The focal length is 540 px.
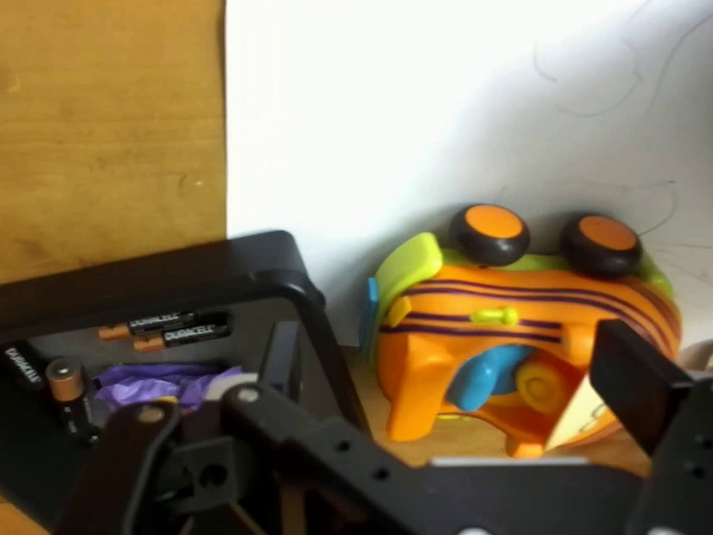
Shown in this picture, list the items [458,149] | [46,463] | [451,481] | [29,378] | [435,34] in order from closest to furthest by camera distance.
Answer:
1. [451,481]
2. [435,34]
3. [458,149]
4. [29,378]
5. [46,463]

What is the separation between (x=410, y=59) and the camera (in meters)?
0.175

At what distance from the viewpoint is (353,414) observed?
8.49 inches

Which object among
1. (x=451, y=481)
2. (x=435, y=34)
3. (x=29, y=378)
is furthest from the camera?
(x=29, y=378)

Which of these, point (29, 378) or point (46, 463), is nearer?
point (29, 378)

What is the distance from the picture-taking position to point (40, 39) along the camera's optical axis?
0.170 meters

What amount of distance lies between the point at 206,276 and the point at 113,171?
0.185 ft

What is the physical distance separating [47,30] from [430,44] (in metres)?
0.119

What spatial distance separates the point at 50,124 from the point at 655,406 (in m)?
0.202

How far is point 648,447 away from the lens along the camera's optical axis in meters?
0.134

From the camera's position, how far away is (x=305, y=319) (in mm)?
179

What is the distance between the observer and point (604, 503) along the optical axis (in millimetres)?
87

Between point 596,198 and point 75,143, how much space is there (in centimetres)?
19.2

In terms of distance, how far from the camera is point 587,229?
201mm

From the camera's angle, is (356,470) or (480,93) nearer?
(356,470)

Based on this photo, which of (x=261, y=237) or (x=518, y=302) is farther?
(x=261, y=237)

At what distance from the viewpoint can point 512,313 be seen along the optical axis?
185mm

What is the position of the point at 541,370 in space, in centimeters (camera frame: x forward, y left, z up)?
(19.5, -6.6, -3.7)

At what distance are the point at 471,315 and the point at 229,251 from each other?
0.298 feet

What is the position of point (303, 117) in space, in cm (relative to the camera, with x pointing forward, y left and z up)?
(18.6, 1.8, 5.1)

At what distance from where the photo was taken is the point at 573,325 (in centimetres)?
18.1

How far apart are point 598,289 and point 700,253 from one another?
2.67 inches

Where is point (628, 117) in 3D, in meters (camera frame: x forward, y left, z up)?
(0.188, -0.093, 0.051)
